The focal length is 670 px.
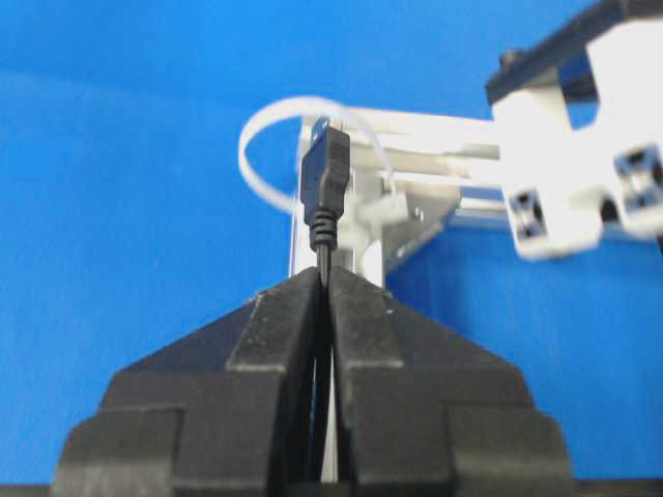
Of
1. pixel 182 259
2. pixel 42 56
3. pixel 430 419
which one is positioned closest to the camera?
pixel 430 419

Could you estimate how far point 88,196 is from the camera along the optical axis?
0.838ft

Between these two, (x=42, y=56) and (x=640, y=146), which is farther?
(x=42, y=56)

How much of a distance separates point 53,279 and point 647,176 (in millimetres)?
199

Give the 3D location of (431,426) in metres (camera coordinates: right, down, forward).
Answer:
(0.012, 0.020, 0.081)

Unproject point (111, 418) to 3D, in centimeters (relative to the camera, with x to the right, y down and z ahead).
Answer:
(-2.6, 2.0, 8.2)

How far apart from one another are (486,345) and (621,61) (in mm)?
152

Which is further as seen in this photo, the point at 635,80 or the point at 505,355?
the point at 505,355

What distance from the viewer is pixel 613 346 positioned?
0.248 m

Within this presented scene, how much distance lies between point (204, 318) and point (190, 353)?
0.443 ft

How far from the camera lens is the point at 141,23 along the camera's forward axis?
1.007 feet

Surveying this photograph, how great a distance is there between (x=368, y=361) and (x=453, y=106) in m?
0.230

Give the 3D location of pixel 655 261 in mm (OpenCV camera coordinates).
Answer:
(131, 1, 269)

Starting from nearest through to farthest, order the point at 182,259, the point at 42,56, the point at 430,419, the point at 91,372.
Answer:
1. the point at 430,419
2. the point at 91,372
3. the point at 182,259
4. the point at 42,56

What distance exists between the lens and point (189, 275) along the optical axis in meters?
0.243

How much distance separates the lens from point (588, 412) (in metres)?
0.233

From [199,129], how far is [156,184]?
0.106ft

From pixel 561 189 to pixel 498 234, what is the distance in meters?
0.148

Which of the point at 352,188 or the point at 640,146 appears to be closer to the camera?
the point at 640,146

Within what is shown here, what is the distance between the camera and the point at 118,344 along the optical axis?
227 mm

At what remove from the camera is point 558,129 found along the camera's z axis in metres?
0.126

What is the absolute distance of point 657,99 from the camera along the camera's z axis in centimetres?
9.8

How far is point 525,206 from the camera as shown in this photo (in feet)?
0.428
